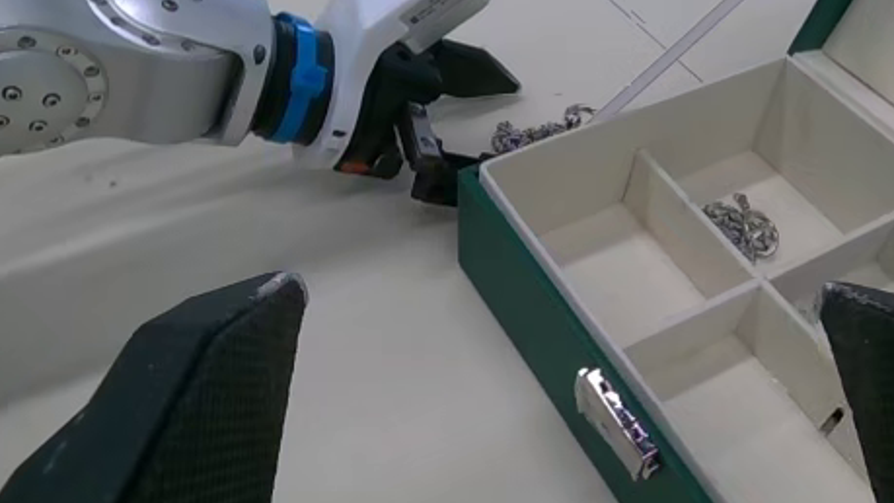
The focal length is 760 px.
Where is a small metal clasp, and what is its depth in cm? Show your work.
Pixel: (610, 410)
Edges: (576, 372), (651, 475)
Span in the image = √((651 - 576)² + (475 - 372)²) = 127 px
Physical span ≈ 3.7 cm
Depth = focal length · physical span / span in the image = 760 · 3.7 / 127 = 22.1 cm
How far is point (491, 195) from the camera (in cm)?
28.0
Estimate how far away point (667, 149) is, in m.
0.34
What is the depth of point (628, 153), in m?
0.33
